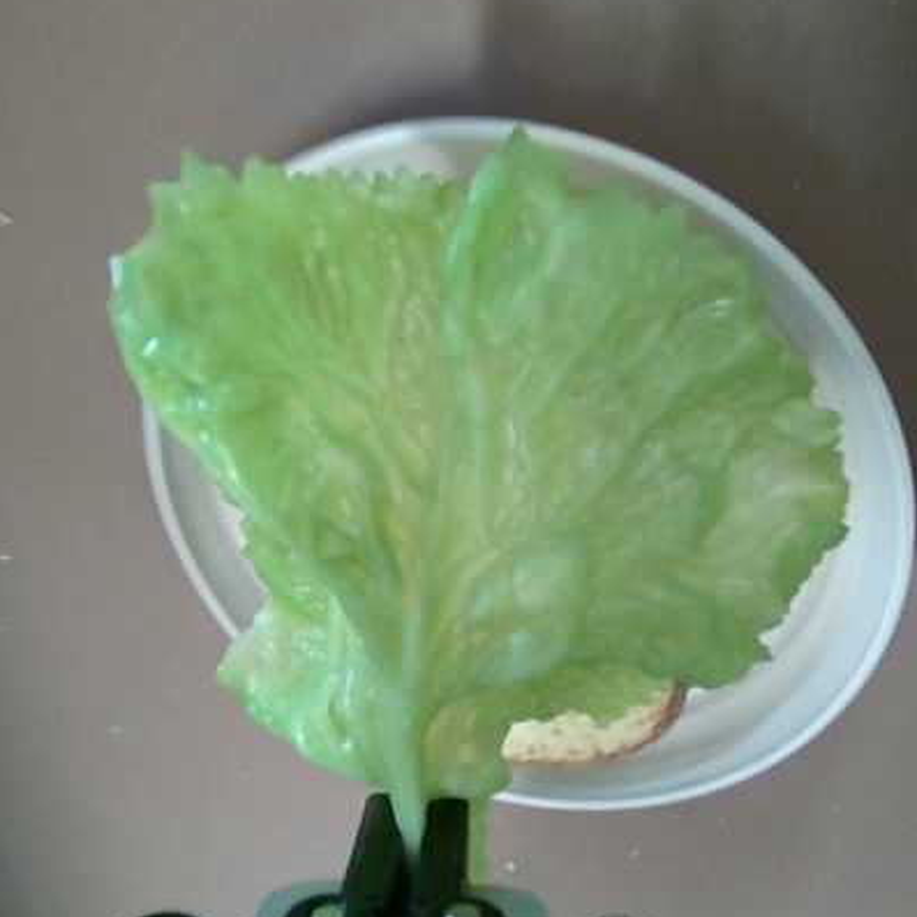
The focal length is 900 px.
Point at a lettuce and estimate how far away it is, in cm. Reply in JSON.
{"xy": [513, 430], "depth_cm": 12.9}
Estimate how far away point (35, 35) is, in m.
0.223
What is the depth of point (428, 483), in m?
0.127
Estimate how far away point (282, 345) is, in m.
0.121
